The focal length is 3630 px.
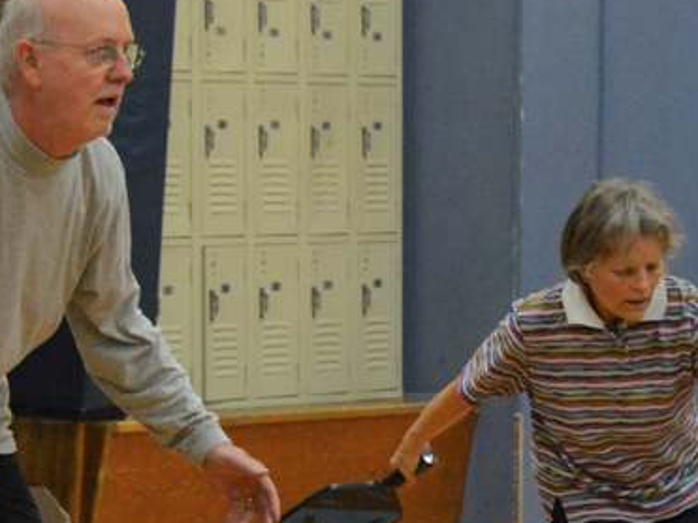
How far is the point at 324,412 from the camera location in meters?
13.7

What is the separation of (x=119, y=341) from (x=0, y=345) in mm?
271

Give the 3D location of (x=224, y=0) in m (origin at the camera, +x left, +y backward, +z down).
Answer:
(0.47, -13.73, -0.98)

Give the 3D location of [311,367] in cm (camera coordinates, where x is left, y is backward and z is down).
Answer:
(15, -1414, 41)

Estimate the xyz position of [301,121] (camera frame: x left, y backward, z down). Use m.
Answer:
(0.18, -14.12, -0.54)

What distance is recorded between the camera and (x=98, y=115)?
5.87 metres

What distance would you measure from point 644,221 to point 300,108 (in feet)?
21.9

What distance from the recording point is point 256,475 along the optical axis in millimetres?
6031

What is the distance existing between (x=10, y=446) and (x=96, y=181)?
47 centimetres

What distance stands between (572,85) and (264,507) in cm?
845

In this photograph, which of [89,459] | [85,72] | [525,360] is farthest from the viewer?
[89,459]

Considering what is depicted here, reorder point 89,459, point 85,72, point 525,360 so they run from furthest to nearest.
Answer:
point 89,459, point 525,360, point 85,72

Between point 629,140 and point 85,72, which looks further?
point 629,140

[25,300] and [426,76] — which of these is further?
[426,76]

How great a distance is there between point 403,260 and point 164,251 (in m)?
1.39

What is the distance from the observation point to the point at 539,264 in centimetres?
1423

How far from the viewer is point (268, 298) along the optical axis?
45.8 feet

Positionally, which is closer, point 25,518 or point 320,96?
point 25,518

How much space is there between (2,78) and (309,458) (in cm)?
786

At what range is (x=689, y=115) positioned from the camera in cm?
1488

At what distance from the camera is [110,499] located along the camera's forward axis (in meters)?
13.0

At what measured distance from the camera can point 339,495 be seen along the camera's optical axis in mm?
7392

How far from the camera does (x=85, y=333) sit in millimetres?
6162
